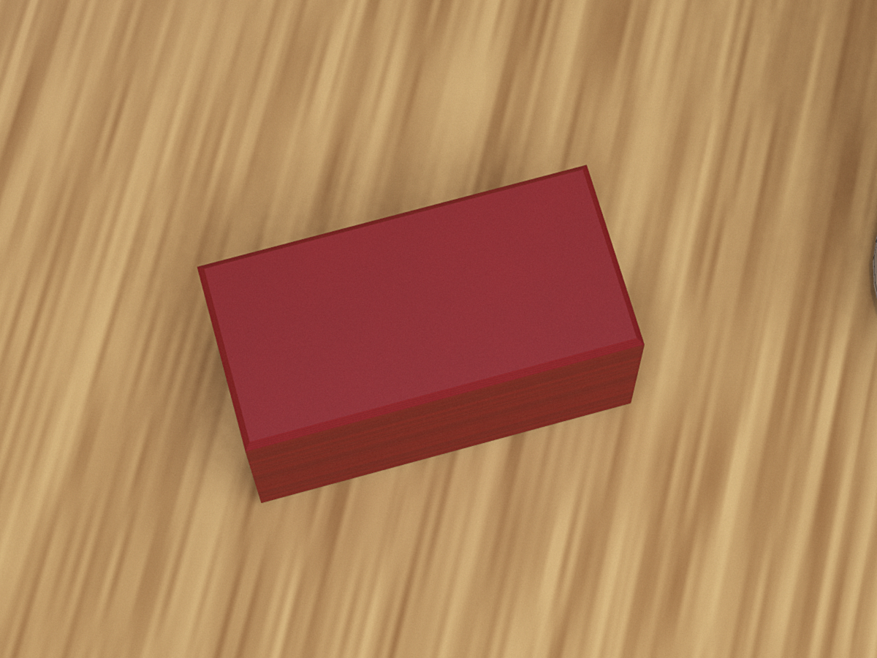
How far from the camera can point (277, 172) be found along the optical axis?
0.517 meters

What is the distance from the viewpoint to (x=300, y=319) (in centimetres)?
46.2

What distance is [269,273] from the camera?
0.465 metres

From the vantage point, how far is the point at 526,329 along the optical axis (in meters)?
0.461

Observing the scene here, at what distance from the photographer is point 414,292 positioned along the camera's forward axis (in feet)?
1.522

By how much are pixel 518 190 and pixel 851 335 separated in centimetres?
8.3

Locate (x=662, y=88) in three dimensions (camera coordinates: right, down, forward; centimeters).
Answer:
(4.8, -5.2, 52.2)

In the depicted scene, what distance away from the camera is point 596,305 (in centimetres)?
46.3

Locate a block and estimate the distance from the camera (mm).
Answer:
[424,333], 461 mm

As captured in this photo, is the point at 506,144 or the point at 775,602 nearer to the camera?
the point at 775,602

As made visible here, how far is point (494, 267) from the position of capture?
18.32 inches

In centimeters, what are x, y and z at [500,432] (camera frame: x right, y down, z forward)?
(1.3, 2.1, 49.2)

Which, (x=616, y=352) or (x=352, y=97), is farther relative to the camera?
(x=352, y=97)

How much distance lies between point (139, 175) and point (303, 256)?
6.6cm

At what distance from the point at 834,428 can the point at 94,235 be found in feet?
0.526

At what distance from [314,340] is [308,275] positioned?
0.013 meters

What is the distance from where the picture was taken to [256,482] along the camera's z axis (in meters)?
0.477
